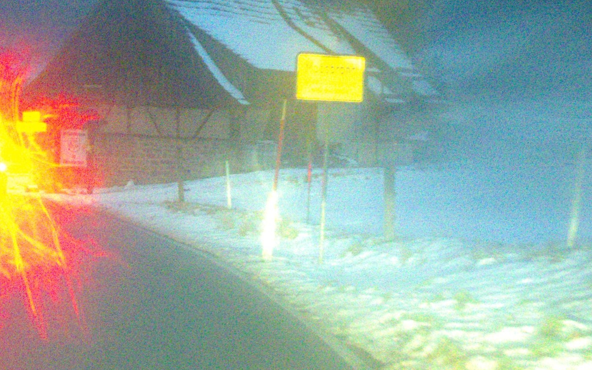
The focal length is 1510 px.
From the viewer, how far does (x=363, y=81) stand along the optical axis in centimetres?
2032

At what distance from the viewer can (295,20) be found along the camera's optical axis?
797 inches

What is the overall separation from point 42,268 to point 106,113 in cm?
3453

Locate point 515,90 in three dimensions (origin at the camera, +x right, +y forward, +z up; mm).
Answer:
(2905, 20160, 1239)

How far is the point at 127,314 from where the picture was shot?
47.3ft

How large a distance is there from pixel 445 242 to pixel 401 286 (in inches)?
160

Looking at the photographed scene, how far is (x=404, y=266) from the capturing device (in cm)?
2001

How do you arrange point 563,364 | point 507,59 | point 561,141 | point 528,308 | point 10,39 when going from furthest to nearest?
point 561,141 > point 10,39 > point 507,59 > point 528,308 > point 563,364

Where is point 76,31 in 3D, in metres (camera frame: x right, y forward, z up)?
(-7.75, 53.34, 5.40)

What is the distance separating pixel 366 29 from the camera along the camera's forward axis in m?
20.3

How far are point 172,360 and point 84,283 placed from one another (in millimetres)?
6905

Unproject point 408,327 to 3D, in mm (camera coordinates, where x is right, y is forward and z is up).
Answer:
(925, 12448, -1163)

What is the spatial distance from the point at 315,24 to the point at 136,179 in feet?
123

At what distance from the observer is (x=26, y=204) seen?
5324cm

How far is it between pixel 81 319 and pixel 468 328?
4.06m

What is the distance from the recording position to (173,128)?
56456mm

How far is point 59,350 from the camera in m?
11.9

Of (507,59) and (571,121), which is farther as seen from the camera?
(571,121)

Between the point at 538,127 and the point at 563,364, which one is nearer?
the point at 563,364

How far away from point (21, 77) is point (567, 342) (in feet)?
147

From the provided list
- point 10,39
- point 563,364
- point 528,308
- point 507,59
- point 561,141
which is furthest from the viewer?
point 561,141

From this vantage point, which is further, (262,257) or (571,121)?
(571,121)

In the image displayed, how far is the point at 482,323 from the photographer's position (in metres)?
12.2
